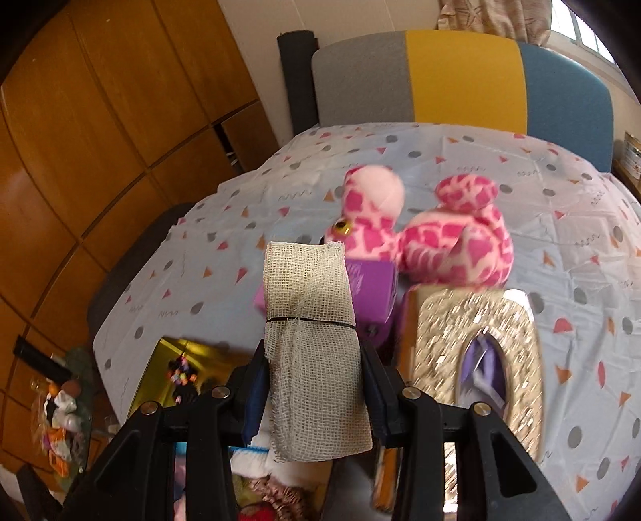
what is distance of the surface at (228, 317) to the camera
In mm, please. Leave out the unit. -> 349
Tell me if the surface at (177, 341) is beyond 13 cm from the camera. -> yep
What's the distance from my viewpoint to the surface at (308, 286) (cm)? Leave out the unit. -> 11.7
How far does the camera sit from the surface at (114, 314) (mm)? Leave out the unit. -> 478
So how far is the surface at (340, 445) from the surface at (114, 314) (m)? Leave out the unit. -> 0.662
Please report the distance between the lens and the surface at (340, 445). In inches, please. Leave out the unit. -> 3.3
